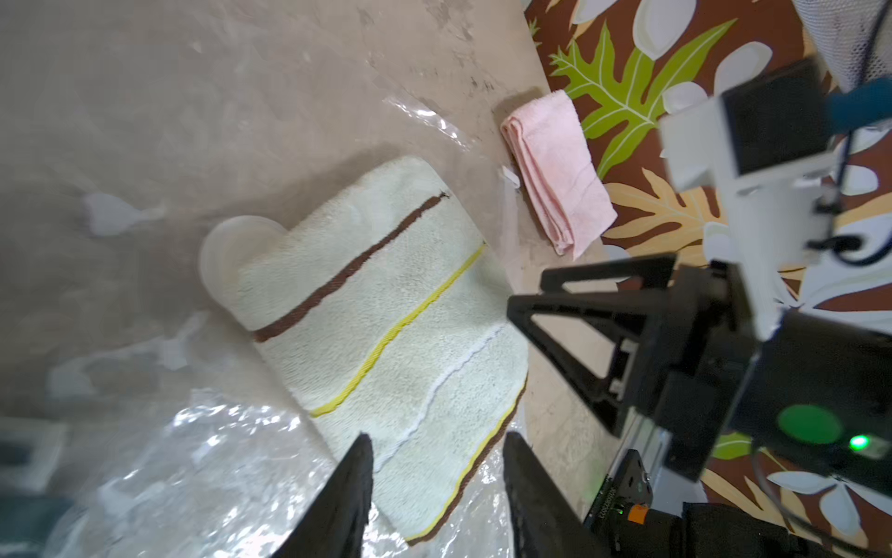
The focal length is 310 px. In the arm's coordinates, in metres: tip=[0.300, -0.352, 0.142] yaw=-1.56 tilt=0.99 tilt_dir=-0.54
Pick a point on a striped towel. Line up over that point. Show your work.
Striped towel: at (370, 305)
Where the gripper would land: (331, 424)
Gap right in the picture ≈ 0.014 m
Gap up in the picture ≈ 0.061 m
Picture right, in the arm's axes = (cos(yaw), sin(yaw)) = (cos(-1.56), sin(-1.56)) = (0.011, -1.000)
Picture up, in the arm's axes = (-sin(yaw), cos(yaw)) = (1.000, 0.011)
Move = gap right · picture right + gap up · picture up = 0.014 · (0.011, -1.000) + 0.061 · (1.000, 0.011) = (0.061, -0.013) m
Target = tip + move = (0.300, -0.352) + (0.061, -0.013) = (0.361, -0.365) m
Distance to move = √(0.061² + (-0.013)²) = 0.062 m
Lined up already (within 0.02 m)? 0.062 ≥ 0.02, so no
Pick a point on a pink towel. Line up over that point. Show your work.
Pink towel: at (540, 130)
Where the gripper would land: (331, 424)
Gap right in the picture ≈ 0.225 m
Gap up in the picture ≈ 0.301 m
Picture right, in the arm's axes = (cos(yaw), sin(yaw)) = (cos(-1.56), sin(-1.56)) = (0.011, -1.000)
Picture up, in the arm's axes = (-sin(yaw), cos(yaw)) = (1.000, 0.011)
Move = gap right · picture right + gap up · picture up = 0.225 · (0.011, -1.000) + 0.301 · (1.000, 0.011) = (0.303, -0.222) m
Target = tip + move = (0.300, -0.352) + (0.303, -0.222) = (0.603, -0.574) m
Distance to move = √(0.303² + (-0.222)²) = 0.376 m
Lined up already (within 0.02 m)? 0.376 ≥ 0.02, so no
